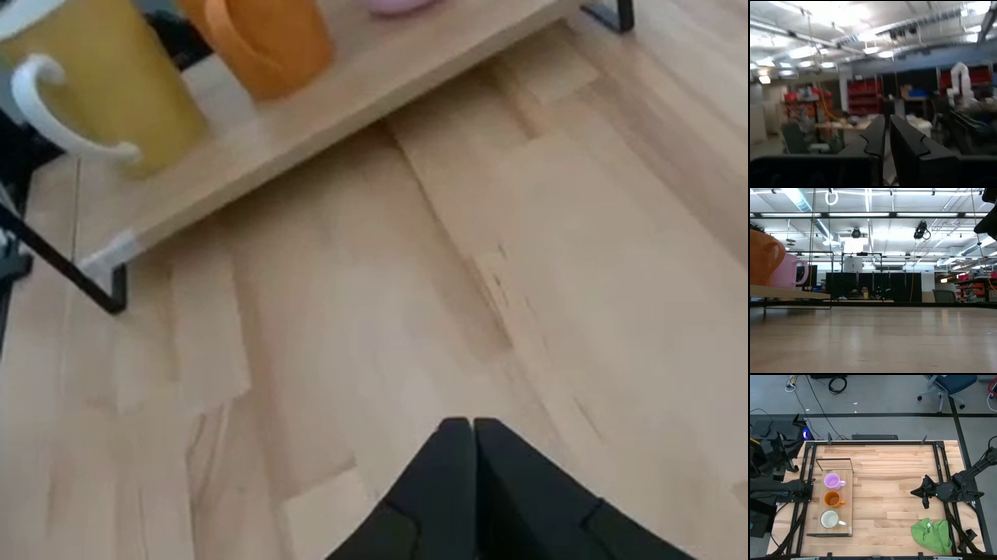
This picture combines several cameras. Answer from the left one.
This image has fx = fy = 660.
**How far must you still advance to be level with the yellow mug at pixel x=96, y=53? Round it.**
34 cm or so.

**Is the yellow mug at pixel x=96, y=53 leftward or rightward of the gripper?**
I'd say left.

